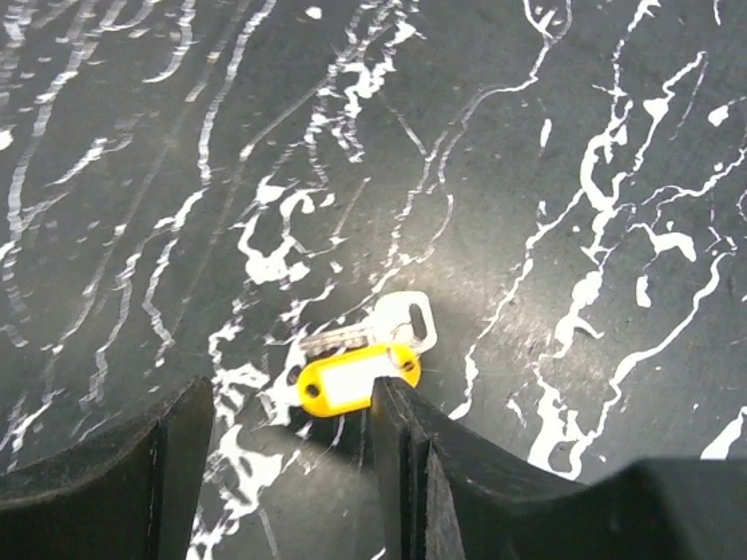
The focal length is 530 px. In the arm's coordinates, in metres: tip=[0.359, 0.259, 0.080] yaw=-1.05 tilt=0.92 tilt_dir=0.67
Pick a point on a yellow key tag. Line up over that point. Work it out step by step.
Yellow key tag: at (336, 384)
Spot straight below the gripper: (324, 373)
Offset right in the picture: about 0.005 m
Offset up in the picture: about -0.004 m
Picture right, in the arm's axes = (cos(yaw), sin(yaw)) = (cos(-1.05), sin(-1.05)) = (0.498, -0.867)
Picture up, in the arm's axes = (-sin(yaw), cos(yaw)) = (0.867, 0.498)
Move = offset right * picture right + offset up * picture up = 0.005 * (0.498, -0.867) + (-0.004) * (0.867, 0.498) = (-0.001, -0.006) m
Goal = tip + move = (0.359, 0.259) + (-0.001, -0.006) = (0.358, 0.253) m
Length of the move = sqrt((-0.001)^2 + (-0.006)^2) = 0.006 m
Lined up already (within 0.02 m)? 0.006 < 0.02, so yes
